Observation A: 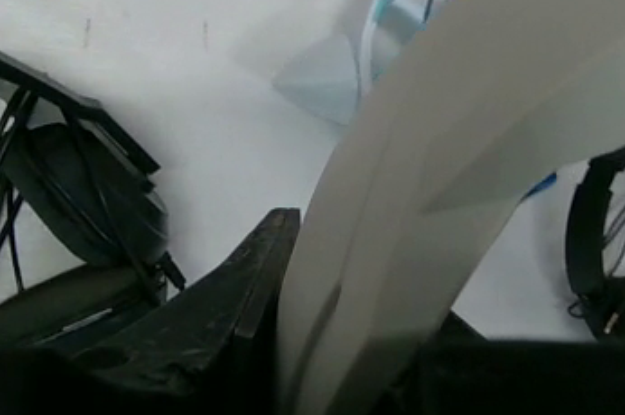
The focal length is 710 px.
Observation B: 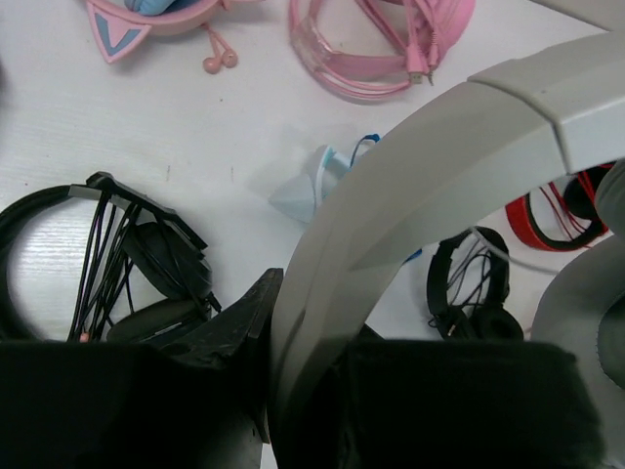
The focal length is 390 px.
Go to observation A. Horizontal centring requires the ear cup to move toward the right.
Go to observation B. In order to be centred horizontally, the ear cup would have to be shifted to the right.
